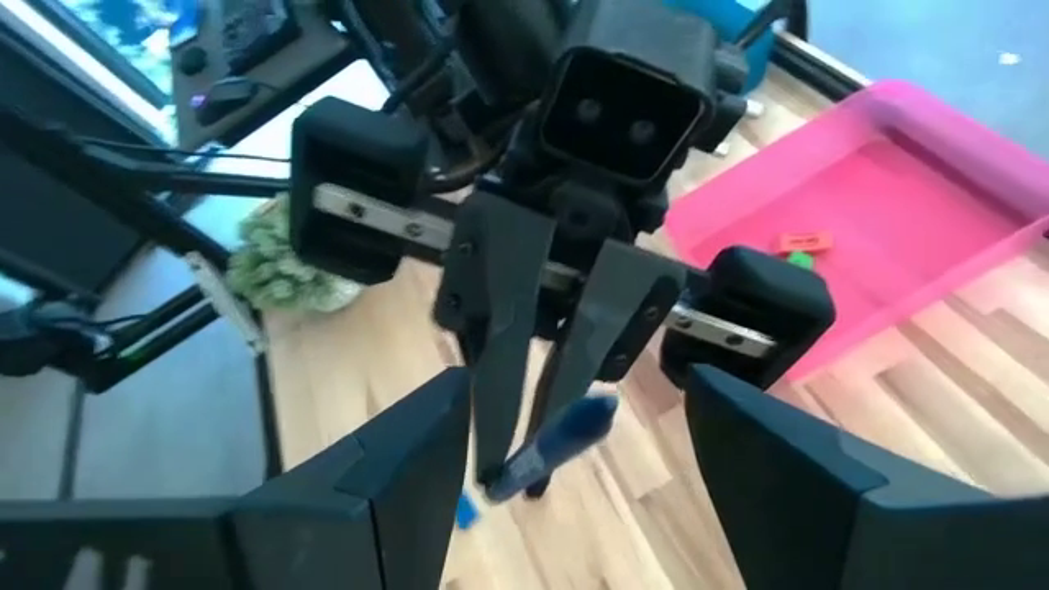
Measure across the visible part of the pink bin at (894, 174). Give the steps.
True size ≈ 19.5 cm
Opposite edges: (813, 121), (918, 307)
Size in the image = sqrt((918 - 813)^2 + (307 - 121)^2) = 214 px
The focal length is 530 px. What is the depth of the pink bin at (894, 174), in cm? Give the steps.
Distance from the camera = focal length * true size / size in the image = 530 * 19.5 / 214 = 48.3 cm
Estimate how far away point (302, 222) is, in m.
0.182
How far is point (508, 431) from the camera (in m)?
0.132
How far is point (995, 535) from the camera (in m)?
0.044
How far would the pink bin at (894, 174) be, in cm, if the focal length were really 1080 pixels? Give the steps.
Distance from the camera = focal length * true size / size in the image = 1080 * 19.5 / 214 = 98.4 cm
